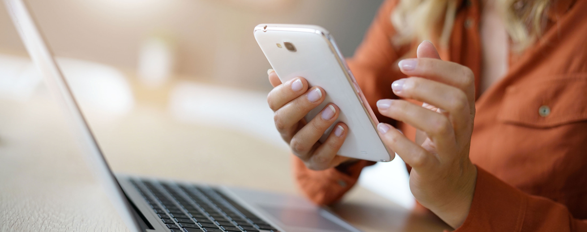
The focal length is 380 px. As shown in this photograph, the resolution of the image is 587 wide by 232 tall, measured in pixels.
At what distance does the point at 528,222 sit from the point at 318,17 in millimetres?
2099

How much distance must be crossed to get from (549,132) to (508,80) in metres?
0.11

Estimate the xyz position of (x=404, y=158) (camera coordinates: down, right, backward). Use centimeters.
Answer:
(4, 10, -36)

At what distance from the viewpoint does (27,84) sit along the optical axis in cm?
121

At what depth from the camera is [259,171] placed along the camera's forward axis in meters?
0.94

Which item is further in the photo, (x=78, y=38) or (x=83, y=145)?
(x=78, y=38)

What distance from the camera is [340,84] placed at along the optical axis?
0.40m

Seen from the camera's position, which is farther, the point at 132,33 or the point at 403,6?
the point at 132,33

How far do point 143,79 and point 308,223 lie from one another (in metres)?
2.27

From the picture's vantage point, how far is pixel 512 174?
0.63 metres

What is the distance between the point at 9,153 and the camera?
660 mm

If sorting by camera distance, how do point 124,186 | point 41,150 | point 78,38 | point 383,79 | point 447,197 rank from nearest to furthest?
point 447,197 < point 124,186 < point 41,150 < point 383,79 < point 78,38

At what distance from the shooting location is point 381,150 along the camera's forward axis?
451mm

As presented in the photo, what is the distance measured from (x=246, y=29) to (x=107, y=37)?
114 centimetres

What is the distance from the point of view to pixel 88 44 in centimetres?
305

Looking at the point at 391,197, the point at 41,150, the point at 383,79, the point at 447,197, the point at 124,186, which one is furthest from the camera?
the point at 391,197

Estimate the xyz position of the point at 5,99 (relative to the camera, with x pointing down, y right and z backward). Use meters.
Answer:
(-0.05, -0.83, -1.11)

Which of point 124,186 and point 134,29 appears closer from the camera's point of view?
point 124,186

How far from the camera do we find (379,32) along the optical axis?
1.00m

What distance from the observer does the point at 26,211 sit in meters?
0.41

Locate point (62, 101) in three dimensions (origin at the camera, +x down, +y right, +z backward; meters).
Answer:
(-0.02, -0.27, -0.45)

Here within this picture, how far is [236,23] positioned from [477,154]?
2543 millimetres

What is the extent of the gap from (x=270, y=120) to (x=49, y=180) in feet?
4.00
